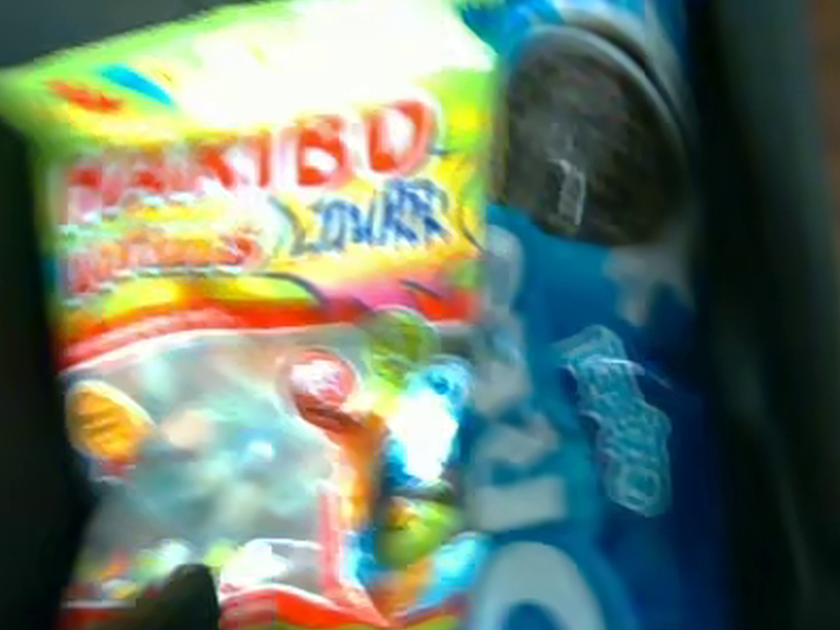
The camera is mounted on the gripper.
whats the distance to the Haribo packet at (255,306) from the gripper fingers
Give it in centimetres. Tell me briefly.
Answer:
I'd put it at 10.4cm.
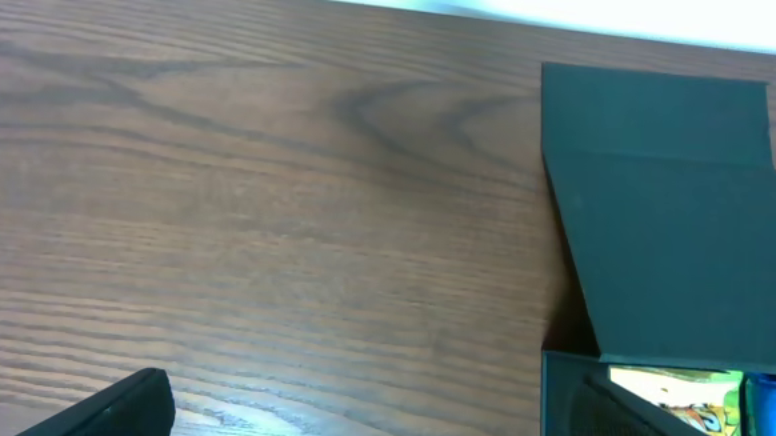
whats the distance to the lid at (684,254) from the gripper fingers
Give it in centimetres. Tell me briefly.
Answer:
I'd put it at 30.8cm.
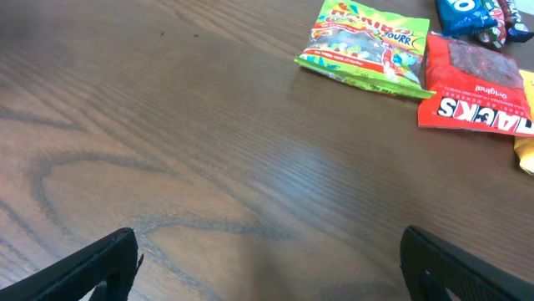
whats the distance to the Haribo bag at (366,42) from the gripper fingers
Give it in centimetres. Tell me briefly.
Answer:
I'd put it at 28.5cm.
